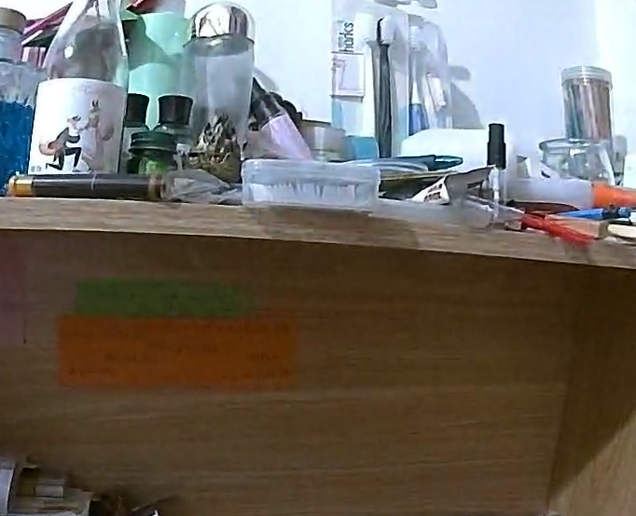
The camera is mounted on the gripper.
1. Depth reading at point 183,293 (cm)?
46.9
2. Which has the lower depth value, point 496,184 or point 450,28?
point 496,184
3. Tell me: point 145,4 or point 452,426, which is nearer the camera?
point 145,4
4. What distance is point 207,481 from the camera at (cm)?
47.7
5. camera to point 200,188 distance pls
Use cm.
27.1
6. Distance of point 207,481 relative to point 183,293 (cm)?
17.0
7. How long would a straight line from point 450,28 to point 200,188 be (cm)?
40.3
